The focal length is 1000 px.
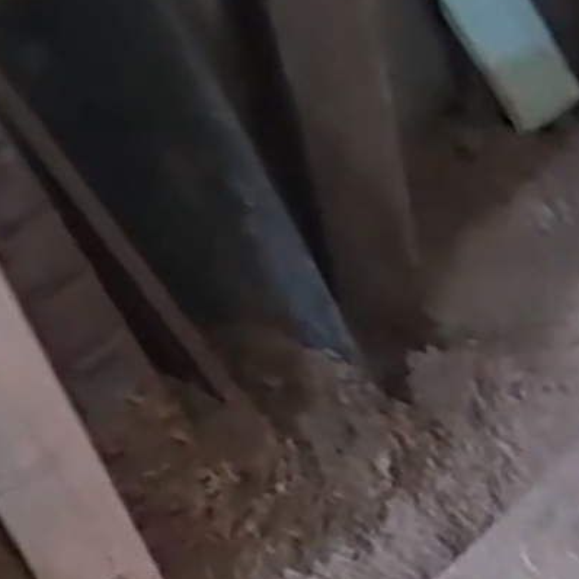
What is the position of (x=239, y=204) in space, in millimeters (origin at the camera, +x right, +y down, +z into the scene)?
(-63, -107, 1251)

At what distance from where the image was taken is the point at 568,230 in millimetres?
1595

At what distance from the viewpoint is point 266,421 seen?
4.098 ft

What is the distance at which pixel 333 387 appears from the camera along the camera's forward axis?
1320 mm

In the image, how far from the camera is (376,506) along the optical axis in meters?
1.268

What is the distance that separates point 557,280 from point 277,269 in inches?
21.56

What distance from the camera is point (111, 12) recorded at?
1.132 m

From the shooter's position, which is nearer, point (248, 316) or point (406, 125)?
point (248, 316)

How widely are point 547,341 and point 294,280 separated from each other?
1.780 ft

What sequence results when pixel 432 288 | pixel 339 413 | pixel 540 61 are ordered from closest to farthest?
pixel 339 413
pixel 432 288
pixel 540 61

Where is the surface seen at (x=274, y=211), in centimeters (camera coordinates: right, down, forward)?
(-2.0, -9.8, 126.3)

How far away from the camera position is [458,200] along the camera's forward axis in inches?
65.86

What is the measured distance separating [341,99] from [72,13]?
478mm

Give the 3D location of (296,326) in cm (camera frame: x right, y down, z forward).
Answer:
(0.8, 4.9, 132.4)

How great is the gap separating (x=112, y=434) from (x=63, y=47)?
1.469 ft

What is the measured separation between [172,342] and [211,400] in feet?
0.276

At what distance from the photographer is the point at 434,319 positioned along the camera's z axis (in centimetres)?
154.5

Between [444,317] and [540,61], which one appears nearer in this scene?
[444,317]

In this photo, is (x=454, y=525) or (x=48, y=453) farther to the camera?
(x=454, y=525)

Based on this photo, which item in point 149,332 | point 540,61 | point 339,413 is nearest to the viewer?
point 149,332

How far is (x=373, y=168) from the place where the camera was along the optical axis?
1.539 m

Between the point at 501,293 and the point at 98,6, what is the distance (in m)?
0.813

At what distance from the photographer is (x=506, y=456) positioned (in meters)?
1.381
